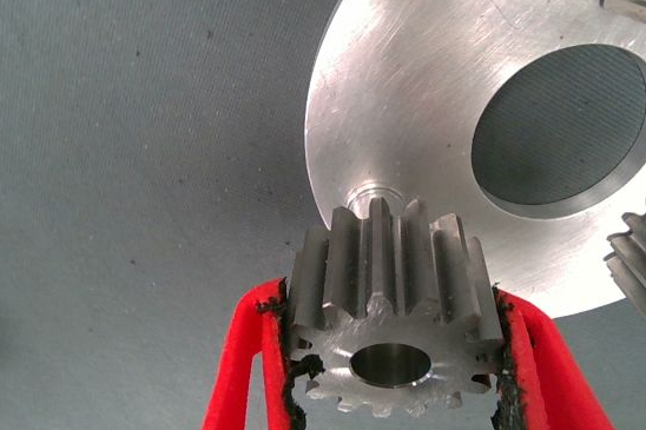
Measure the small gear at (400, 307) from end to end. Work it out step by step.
Actual size ≈ 3.7 cm
Opposite edges: (289, 307), (494, 307)
Size in pixels = 494 - 289 = 205 px
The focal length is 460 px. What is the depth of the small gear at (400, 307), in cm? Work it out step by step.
Distance from the camera = focal length * actual size / size in pixels = 460 * 3.7 / 205 = 8.3 cm
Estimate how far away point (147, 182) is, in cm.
13.7
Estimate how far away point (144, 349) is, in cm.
17.5
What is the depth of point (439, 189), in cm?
13.4
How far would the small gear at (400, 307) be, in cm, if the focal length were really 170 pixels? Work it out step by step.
Distance from the camera = focal length * actual size / size in pixels = 170 * 3.7 / 205 = 3.1 cm
